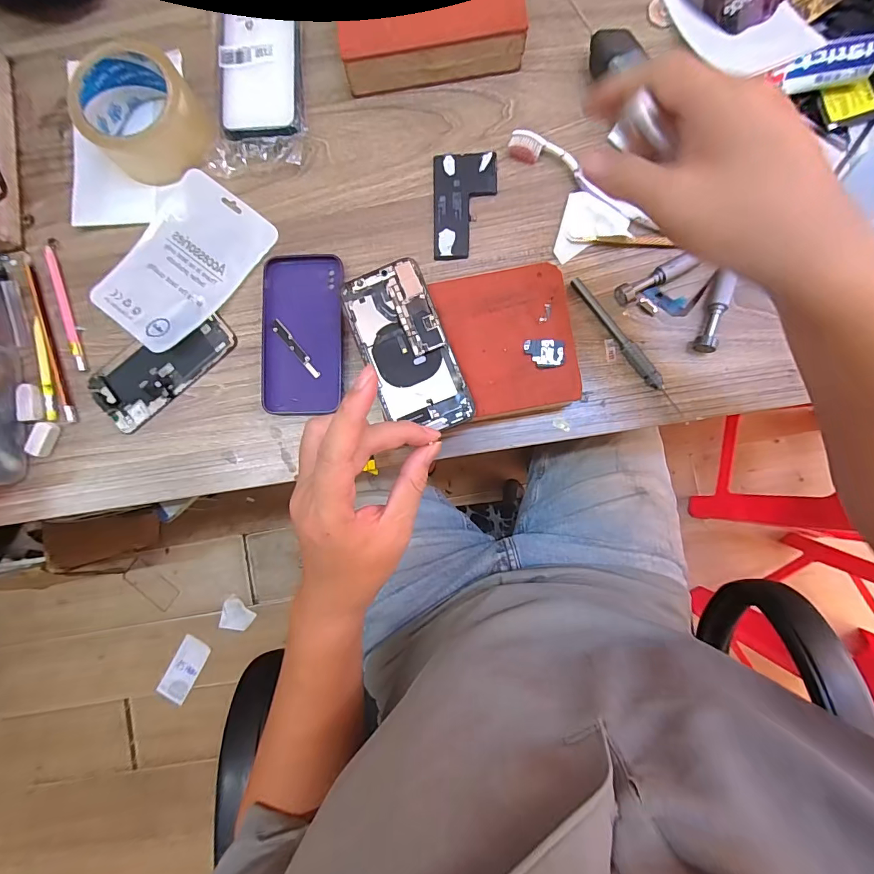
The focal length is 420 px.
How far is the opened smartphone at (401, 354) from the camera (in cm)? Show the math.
Opposite edges: (375, 269), (440, 430)
True span parallel to the image plane ≈ 14.0 cm
Span in the image = √((440 - 375)² + (430 - 269)²) = 174 px
Distance = focal length × true span / span in the image = 420 × 14.0 / 174 = 33.8 cm
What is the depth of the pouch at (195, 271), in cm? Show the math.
Opposite edges: (238, 197), (129, 334)
True span parallel to the image plane ≈ 16.2 cm
Span in the image = √((238 - 129)² + (334 - 197)²) = 175 px
Distance = focal length × true span / span in the image = 420 × 16.2 / 175 = 38.9 cm
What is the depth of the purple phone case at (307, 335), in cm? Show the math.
Opposite edges: (305, 255), (304, 416)
True span parallel to the image plane ≈ 14.7 cm
Span in the image = √((305 - 304)² + (416 - 255)²) = 161 px
Distance = focal length × true span / span in the image = 420 × 14.7 / 161 = 38.3 cm
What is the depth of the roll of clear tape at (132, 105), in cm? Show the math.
Opposite edges: (90, 52), (182, 178)
True span parallel to the image plane ≈ 13.9 cm
Span in the image = √((182 - 90)² + (178 - 52)²) = 156 px
Distance = focal length × true span / span in the image = 420 × 13.9 / 156 = 37.4 cm
